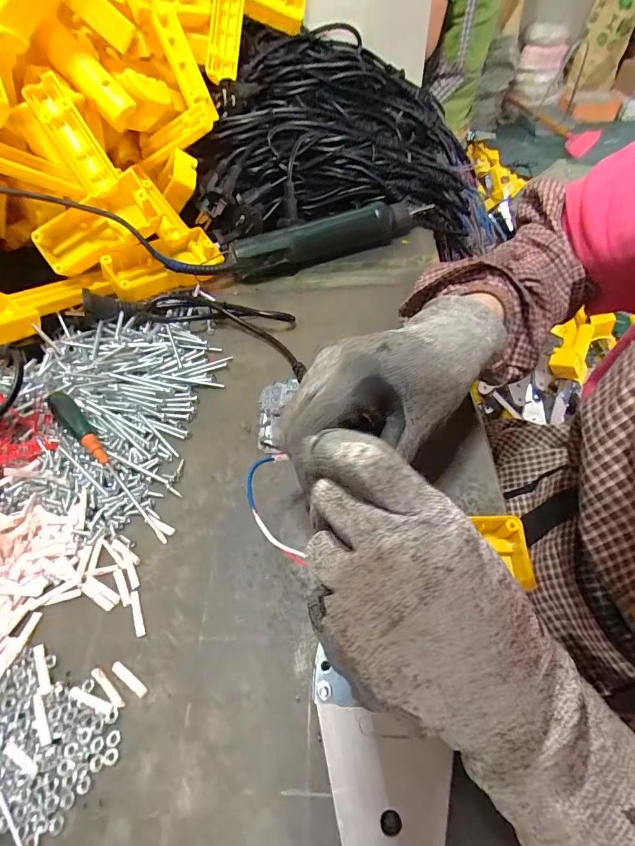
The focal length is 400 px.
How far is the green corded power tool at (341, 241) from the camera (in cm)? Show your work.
Edges: (230, 264), (431, 209)
Real span across the view ≈ 23.8 cm
Span in pixels = √((431 - 230)² + (264 - 209)²) = 208 px
Depth = focal length · real span / span in pixels = 400 · 23.8 / 208 = 45.8 cm
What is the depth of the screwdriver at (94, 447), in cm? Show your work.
Edges: (48, 395), (157, 527)
Real span across the view ≈ 12.8 cm
Span in pixels = √((157 - 48)² + (527 - 395)²) = 171 px
Depth = focal length · real span / span in pixels = 400 · 12.8 / 171 = 29.9 cm
